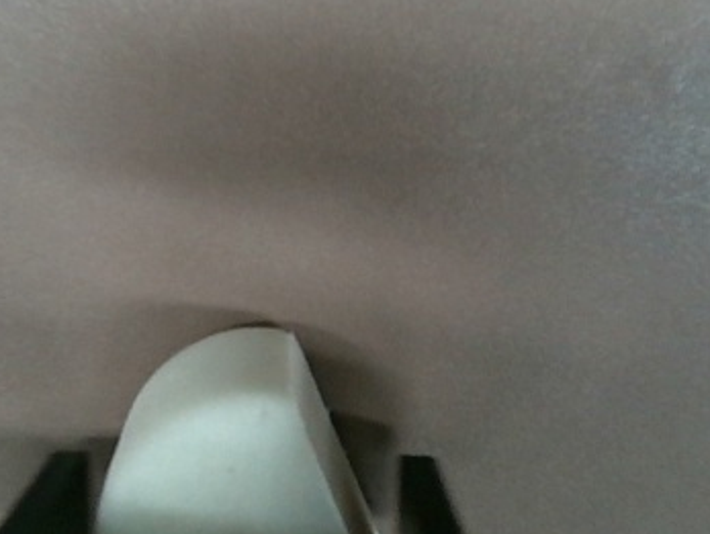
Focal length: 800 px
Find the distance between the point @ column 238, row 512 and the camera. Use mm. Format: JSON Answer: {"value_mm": 125}
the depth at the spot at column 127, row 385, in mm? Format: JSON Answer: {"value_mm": 151}
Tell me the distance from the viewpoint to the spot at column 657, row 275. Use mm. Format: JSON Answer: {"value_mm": 156}
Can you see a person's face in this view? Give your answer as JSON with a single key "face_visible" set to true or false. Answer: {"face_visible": false}
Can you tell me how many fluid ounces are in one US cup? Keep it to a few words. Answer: 8 fluid ounces
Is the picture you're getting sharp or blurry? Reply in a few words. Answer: Blurry and grainy
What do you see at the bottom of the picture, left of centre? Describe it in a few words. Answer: A pale piece with a rounded tip
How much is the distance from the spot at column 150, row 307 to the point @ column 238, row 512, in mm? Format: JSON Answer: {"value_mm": 43}
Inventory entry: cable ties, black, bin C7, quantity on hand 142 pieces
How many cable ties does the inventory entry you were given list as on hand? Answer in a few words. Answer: 142 pieces
